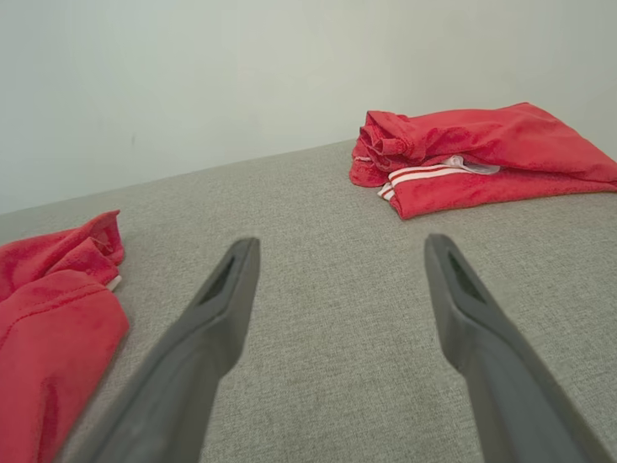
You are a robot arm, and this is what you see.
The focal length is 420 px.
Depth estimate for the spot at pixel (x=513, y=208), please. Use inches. about 11.9 inches
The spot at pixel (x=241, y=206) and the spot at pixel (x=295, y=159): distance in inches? about 4.4 inches
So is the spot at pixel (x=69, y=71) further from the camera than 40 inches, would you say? no
